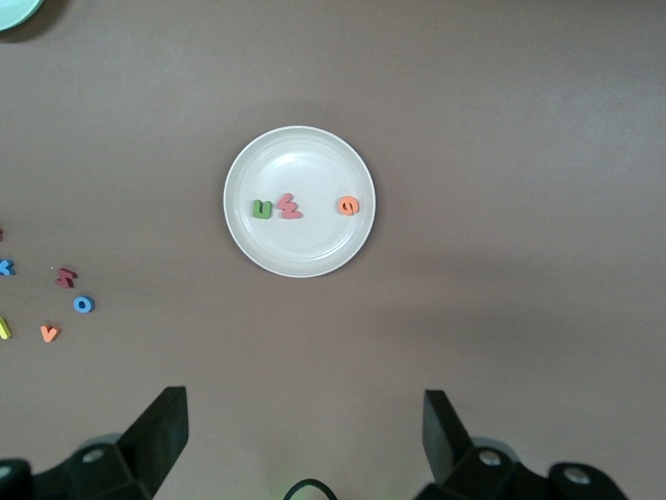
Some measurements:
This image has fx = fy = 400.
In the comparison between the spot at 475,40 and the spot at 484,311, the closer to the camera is the spot at 475,40.
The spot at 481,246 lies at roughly 56 cm from the camera.
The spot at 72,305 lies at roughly 58 cm from the camera.
